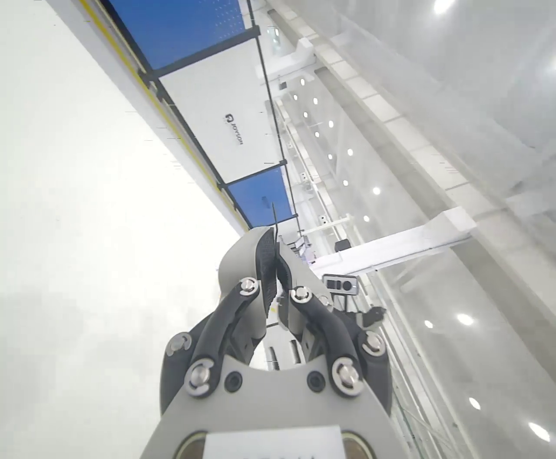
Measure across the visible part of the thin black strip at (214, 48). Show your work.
Real span ≈ 95.7 cm
Opposite edges: (153, 76), (259, 29)
Span in pixels = √((259 − 153)² + (76 − 29)²) = 116 px
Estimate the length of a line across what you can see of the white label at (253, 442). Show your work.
Real span ≈ 3.5 cm
Opposite edges: (205, 442), (342, 442)
Span in pixels = 342 − 205 = 137 px
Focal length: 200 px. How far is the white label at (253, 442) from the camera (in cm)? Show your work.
Depth = focal length × real span / span in pixels = 200 × 3.5 / 137 = 5.1 cm
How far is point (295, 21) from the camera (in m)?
4.995
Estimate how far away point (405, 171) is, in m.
3.726
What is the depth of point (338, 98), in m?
4.802
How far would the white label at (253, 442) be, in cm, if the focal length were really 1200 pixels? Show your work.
Depth = focal length × real span / span in pixels = 1200 × 3.5 / 137 = 30.7 cm
